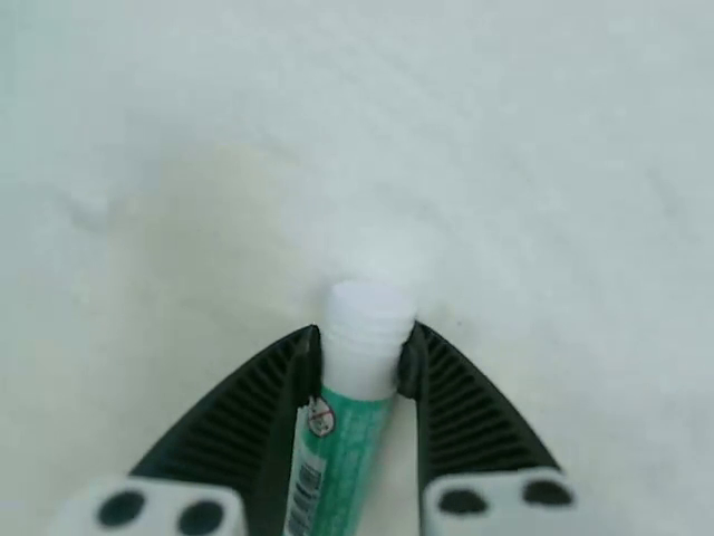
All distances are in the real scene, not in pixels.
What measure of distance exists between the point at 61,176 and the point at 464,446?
0.146 metres

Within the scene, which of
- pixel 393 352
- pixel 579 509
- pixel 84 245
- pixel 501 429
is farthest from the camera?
pixel 84 245

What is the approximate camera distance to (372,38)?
12.9 centimetres

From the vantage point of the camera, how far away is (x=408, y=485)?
16.2 centimetres

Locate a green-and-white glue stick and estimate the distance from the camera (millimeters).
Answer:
(355,370), 126 millimeters

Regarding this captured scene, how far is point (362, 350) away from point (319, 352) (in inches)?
0.47

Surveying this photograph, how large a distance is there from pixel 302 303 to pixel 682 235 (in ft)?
0.338

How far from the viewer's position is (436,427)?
9.7cm

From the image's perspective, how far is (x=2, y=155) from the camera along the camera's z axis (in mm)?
162

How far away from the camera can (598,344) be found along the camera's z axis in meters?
0.137

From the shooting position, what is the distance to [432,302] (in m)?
0.145

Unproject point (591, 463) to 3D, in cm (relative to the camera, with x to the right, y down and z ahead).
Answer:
(6.4, 5.6, 14.5)

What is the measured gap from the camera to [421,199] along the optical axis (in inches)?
5.39

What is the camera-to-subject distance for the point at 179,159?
0.480 feet

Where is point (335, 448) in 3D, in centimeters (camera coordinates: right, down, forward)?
(-0.9, 4.8, 13.3)

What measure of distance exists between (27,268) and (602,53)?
0.612 ft

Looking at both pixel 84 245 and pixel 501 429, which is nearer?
pixel 501 429

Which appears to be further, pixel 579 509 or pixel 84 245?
pixel 84 245
